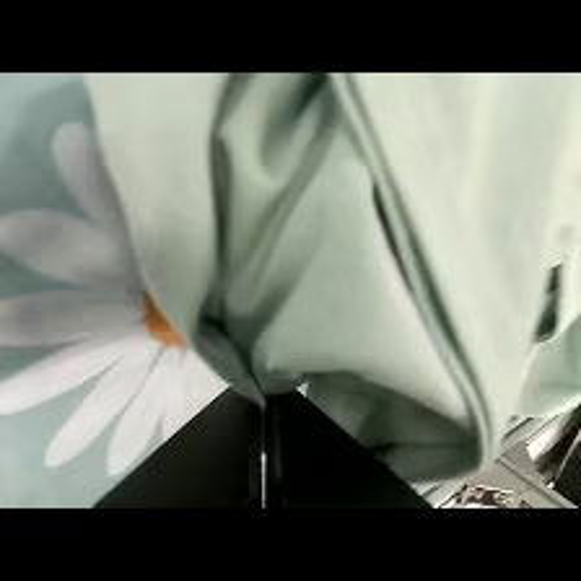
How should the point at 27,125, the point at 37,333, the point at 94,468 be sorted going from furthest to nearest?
the point at 94,468
the point at 37,333
the point at 27,125

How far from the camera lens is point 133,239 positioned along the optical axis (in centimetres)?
14.5

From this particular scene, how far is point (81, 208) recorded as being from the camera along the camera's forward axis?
136 millimetres

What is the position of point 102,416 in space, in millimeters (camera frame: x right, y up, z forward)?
(-46, -32, 170)

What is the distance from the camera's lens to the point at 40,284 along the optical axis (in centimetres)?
13.8

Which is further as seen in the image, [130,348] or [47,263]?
[130,348]

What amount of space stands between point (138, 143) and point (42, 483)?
0.316ft

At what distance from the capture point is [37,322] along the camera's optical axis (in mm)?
143

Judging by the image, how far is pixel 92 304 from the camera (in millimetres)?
151

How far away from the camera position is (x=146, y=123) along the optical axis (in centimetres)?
12.9

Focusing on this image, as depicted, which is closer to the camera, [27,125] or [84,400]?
[27,125]

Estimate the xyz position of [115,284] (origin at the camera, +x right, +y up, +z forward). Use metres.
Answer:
(-0.038, 0.004, 0.152)

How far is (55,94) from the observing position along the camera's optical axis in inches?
4.74

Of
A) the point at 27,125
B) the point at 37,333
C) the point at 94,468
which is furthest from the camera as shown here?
the point at 94,468

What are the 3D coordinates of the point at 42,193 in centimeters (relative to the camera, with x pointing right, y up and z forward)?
(-4.7, 2.2, 12.9)

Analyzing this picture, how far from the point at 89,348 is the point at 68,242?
0.031m

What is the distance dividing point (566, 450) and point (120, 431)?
0.600 meters

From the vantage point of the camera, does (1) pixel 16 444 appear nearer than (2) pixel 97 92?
No

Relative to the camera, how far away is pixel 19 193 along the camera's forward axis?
0.412 feet

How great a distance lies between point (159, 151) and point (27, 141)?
0.026 meters

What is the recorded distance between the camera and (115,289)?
0.153 meters
